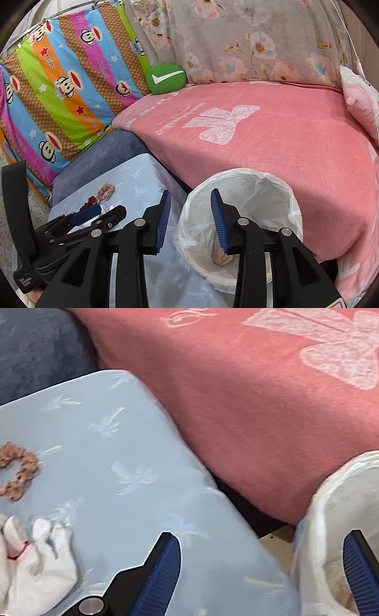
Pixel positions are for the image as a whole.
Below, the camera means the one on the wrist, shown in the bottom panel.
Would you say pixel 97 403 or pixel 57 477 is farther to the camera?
pixel 97 403

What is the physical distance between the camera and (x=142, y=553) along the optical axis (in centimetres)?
28.6

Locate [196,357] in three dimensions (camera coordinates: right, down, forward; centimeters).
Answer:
(0.6, -14.4, 46.3)

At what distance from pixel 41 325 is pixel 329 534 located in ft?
2.214

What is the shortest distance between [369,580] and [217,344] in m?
0.407

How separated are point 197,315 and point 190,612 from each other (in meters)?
0.414

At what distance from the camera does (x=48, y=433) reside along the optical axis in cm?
39.4

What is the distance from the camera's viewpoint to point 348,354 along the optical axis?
409mm

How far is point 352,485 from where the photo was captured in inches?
12.51

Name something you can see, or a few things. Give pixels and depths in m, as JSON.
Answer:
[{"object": "light blue bench", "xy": [121, 441], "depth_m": 0.379}, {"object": "pink blanket", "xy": [368, 397], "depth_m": 0.350}, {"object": "tan scrunchie", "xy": [9, 470], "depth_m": 0.355}, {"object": "crumpled white tissue", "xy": [9, 579], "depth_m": 0.252}]

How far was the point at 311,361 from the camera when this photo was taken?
0.393 metres

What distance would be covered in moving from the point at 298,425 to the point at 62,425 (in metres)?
0.289

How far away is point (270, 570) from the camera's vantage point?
0.878ft

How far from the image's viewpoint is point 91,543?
29.4cm

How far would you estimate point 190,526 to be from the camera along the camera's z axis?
302 millimetres

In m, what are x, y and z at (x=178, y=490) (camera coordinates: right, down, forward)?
(-0.011, 0.027, 0.329)

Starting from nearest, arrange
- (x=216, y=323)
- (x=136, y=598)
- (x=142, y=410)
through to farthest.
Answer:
(x=136, y=598), (x=142, y=410), (x=216, y=323)

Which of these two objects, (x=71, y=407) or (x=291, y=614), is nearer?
(x=291, y=614)
